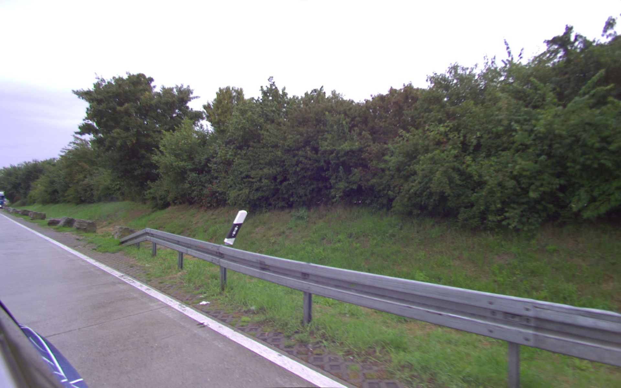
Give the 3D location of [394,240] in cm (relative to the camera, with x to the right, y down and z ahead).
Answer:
(188, 99, 687)

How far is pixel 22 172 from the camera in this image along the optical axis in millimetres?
72790

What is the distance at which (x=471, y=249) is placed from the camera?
577 cm

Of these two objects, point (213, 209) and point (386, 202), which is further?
point (213, 209)

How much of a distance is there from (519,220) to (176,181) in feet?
50.3

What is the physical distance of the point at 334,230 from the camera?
8.26 metres

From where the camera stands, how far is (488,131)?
616 centimetres

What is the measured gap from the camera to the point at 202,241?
442 inches

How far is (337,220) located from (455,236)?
3.20 meters

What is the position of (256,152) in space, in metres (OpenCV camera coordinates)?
(-1.72, -1.38, 11.37)

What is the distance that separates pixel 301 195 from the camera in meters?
9.89

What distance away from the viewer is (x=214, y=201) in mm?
14172

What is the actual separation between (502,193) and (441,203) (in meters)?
1.44

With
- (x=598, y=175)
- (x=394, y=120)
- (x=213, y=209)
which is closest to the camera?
(x=598, y=175)

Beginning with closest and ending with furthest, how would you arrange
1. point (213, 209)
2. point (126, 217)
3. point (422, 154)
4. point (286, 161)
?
1. point (422, 154)
2. point (286, 161)
3. point (213, 209)
4. point (126, 217)

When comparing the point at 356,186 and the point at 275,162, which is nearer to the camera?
the point at 356,186

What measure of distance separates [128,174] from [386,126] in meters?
18.3

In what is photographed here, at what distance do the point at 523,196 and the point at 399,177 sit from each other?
2772 millimetres

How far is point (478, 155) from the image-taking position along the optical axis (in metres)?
6.30

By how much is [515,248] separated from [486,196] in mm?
969

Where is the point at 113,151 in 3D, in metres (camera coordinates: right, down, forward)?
(-14.08, -2.94, 23.60)

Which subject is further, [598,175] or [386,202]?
[386,202]

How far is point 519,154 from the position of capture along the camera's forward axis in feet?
19.2
